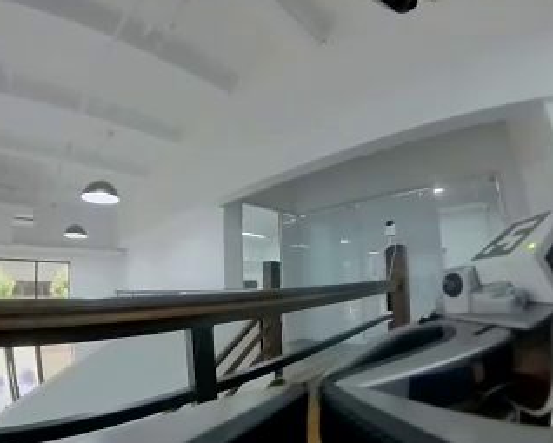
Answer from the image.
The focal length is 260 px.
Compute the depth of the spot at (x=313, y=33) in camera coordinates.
8.7 feet

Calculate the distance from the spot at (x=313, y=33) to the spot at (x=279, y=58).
2.1 feet

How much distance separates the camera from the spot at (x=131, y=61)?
10.3 feet

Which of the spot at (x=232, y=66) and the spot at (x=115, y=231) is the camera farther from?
The spot at (x=115, y=231)

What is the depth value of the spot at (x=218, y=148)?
12.7 feet

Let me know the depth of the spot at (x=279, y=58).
10.4 feet

